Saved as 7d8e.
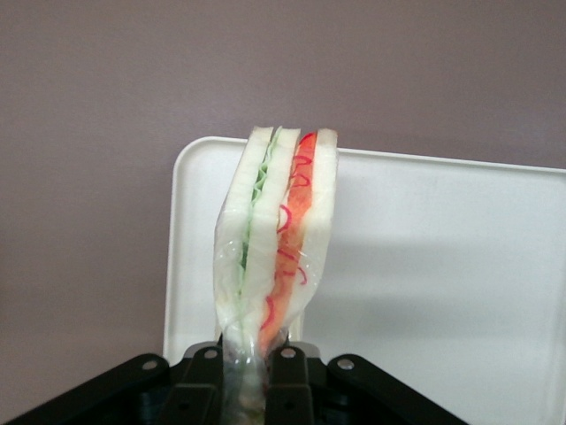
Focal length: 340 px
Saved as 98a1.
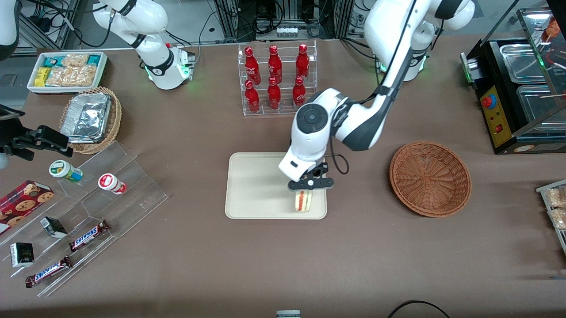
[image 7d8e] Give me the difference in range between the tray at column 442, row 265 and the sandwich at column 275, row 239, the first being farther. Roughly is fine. Depth difference is 177 mm.
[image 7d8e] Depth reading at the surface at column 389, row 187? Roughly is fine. I'd say 311 mm.
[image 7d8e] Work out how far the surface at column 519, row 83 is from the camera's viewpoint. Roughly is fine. 306 mm.
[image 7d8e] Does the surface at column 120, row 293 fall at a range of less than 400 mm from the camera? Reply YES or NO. YES
